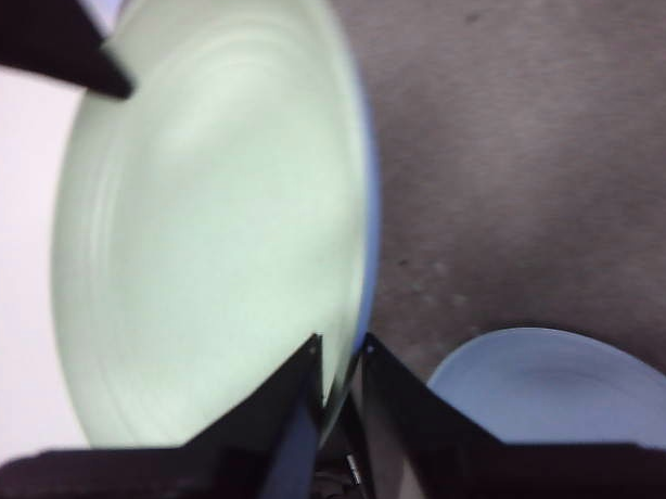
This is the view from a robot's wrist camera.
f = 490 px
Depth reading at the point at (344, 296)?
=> 14.2 centimetres.
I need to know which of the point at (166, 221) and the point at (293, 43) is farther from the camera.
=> The point at (166, 221).
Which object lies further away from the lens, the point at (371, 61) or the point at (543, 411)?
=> The point at (371, 61).
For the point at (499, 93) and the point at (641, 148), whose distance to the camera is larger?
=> The point at (499, 93).
